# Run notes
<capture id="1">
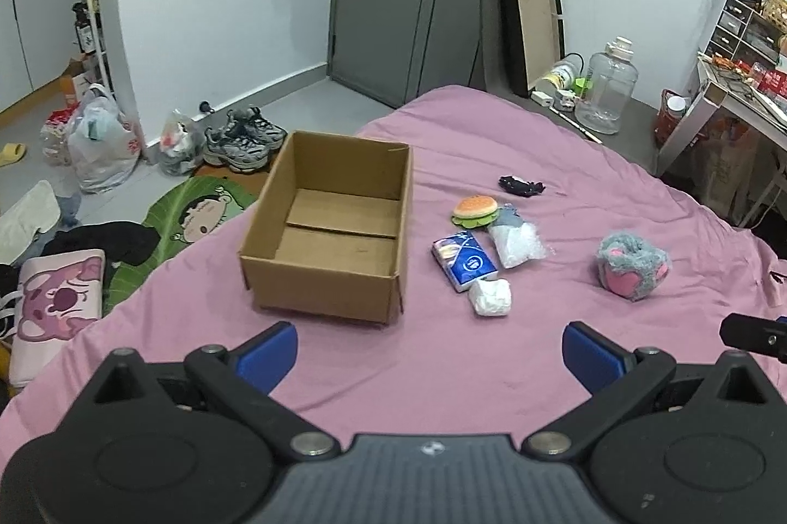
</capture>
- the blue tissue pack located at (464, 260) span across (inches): 2.1
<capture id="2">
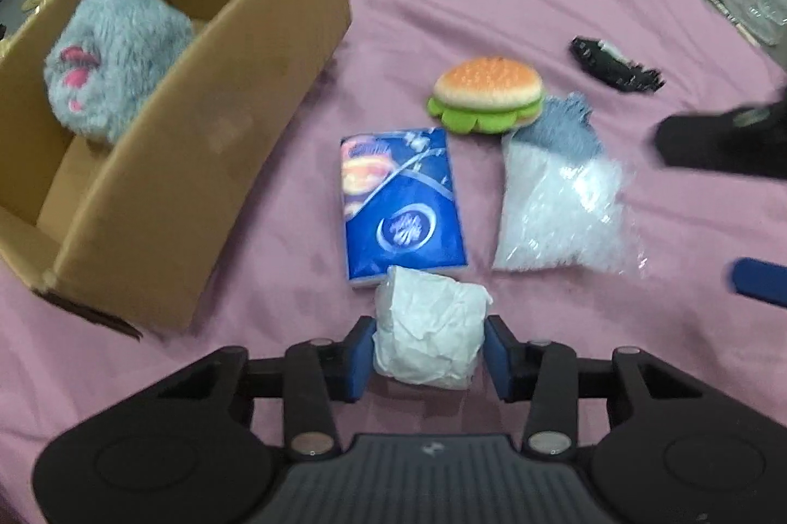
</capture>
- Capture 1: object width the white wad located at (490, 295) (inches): 1.8
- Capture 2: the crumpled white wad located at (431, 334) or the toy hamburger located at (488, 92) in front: crumpled white wad
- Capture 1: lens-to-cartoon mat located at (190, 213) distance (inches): 40.4
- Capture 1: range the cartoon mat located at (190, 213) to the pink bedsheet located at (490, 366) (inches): 39.5
